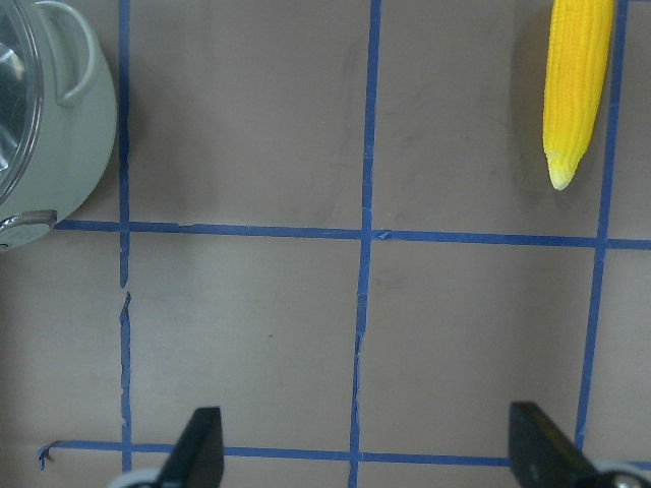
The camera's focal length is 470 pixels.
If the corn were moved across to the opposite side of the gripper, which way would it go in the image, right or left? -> Left.
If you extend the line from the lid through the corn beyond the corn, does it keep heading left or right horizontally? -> Right.
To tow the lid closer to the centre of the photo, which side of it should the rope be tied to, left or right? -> Right.
